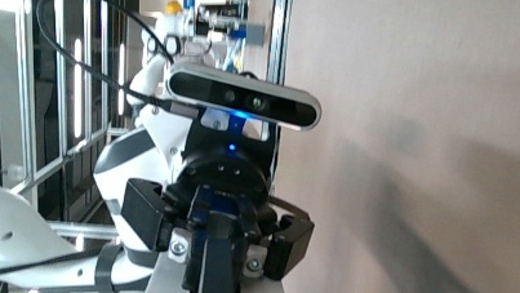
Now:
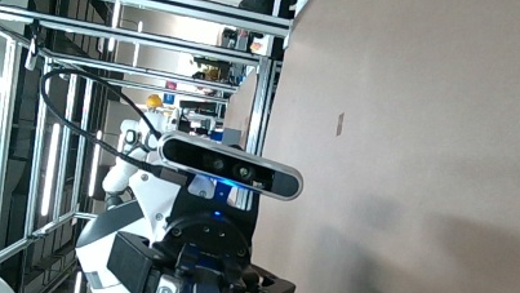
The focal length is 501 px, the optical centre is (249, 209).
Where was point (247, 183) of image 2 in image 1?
moved
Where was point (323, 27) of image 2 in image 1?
out of view
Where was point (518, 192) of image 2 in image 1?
out of view
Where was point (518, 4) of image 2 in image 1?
out of view
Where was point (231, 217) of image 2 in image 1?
moved
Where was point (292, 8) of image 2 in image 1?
out of view
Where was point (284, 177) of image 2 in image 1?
moved
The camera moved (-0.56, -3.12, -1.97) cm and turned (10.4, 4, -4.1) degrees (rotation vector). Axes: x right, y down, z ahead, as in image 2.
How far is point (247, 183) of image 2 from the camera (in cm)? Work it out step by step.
Same point in image 1: it moved, so can't triangulate
Depth ≈ 29.8 cm
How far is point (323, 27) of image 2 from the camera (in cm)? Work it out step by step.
Same point in image 1: out of view, so can't triangulate
Depth ≈ 83.5 cm
